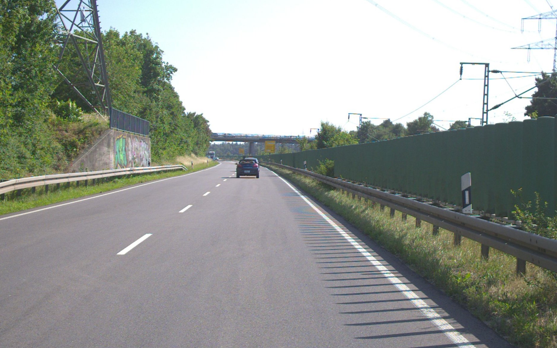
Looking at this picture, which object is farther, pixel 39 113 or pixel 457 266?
pixel 39 113

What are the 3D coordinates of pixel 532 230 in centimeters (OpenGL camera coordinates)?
(271, -60, -1092)

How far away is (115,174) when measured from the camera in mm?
45734

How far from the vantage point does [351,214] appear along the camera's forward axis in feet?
88.7

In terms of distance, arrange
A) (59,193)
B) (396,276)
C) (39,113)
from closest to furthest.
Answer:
1. (396,276)
2. (59,193)
3. (39,113)

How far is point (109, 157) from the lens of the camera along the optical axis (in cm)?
5040

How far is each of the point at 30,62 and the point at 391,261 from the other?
3320 centimetres

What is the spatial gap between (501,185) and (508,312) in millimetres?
3868

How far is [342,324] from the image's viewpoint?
374 inches

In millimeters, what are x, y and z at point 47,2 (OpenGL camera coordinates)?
(-10784, 7947, -47633)

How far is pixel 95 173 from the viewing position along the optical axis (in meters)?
40.6

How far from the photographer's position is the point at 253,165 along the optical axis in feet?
237

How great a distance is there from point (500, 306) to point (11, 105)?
109ft

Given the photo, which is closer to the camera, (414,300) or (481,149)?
(414,300)

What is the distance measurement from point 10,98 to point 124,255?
2614 centimetres

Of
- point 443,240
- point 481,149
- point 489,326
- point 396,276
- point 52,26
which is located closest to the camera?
point 489,326

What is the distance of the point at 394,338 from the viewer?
881 centimetres

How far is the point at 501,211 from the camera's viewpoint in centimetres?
1366

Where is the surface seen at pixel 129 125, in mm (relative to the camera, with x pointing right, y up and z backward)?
(-8022, 2597, -54856)

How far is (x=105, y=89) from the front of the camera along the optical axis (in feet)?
208

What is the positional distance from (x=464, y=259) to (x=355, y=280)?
2.66 m

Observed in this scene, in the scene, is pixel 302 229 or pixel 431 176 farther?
pixel 302 229

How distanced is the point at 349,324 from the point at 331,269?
4.53 metres
